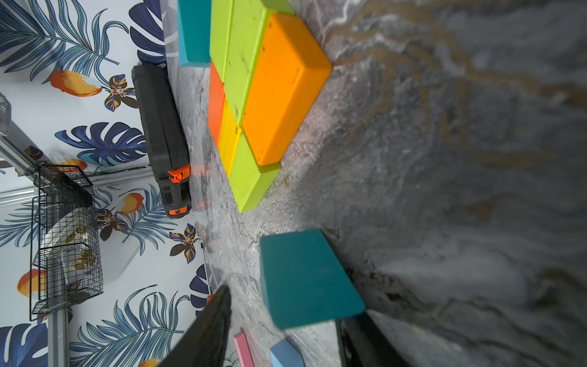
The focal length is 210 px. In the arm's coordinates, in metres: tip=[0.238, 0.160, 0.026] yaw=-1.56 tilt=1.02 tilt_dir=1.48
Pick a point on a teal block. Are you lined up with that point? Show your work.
Teal block: at (305, 280)
Where the gripper would land if it went straight down: (325, 274)
Gap right in the picture ≈ 0.015 m (as if seen from straight overhead; perspective puts the point's pixel left of the landing spot)
Gap up in the picture ≈ 0.024 m (as if seen from straight overhead; perspective puts the point's pixel below the landing spot)
Picture right, in the arm's axes = (cos(yaw), sin(yaw)) = (cos(-1.56), sin(-1.56)) = (0.011, -1.000)
Picture up, in the arm's axes = (-sin(yaw), cos(yaw)) = (1.000, 0.011)
Move = gap right * picture right + gap up * picture up = 0.015 * (0.011, -1.000) + 0.024 * (1.000, 0.011) = (0.024, -0.015) m
New position = tip + move = (0.238, 0.160) + (0.024, -0.015) = (0.262, 0.145) m
Distance to move = sqrt(0.024^2 + (-0.015)^2) = 0.028 m
Lined up (within 0.02 m)? 0.028 >= 0.02, so no
